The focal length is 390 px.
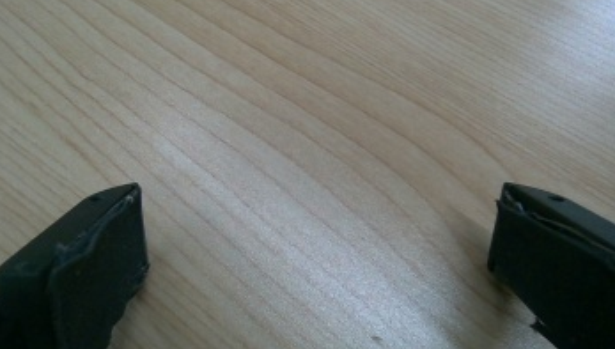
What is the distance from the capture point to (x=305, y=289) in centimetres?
9.7

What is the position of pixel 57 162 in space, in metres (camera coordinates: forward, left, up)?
(0.111, 0.075, 0.004)

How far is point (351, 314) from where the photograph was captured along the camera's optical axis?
9.5 cm

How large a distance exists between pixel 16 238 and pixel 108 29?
80mm

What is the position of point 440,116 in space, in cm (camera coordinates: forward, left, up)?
(12.4, -4.2, 1.8)

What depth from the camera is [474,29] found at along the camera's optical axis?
143 millimetres

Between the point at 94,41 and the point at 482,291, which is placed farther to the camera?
the point at 94,41

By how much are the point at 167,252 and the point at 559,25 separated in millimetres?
155

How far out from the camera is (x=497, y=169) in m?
0.12

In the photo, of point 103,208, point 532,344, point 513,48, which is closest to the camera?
point 103,208

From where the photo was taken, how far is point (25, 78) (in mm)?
124

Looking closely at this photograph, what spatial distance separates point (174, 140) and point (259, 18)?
58 millimetres

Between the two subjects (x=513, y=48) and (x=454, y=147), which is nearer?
(x=454, y=147)

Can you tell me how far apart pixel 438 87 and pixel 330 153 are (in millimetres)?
44

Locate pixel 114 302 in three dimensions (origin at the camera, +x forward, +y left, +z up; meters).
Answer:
(0.071, 0.037, -0.024)

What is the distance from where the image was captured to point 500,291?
0.326 ft

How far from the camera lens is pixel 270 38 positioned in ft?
0.45

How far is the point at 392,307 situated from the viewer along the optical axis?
0.10 metres

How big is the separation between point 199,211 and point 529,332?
0.09m

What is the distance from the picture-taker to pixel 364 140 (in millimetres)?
118

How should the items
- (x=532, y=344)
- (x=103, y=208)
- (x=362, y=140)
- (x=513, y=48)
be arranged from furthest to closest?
(x=513, y=48)
(x=362, y=140)
(x=532, y=344)
(x=103, y=208)

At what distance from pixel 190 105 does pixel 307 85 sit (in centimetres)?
3.9
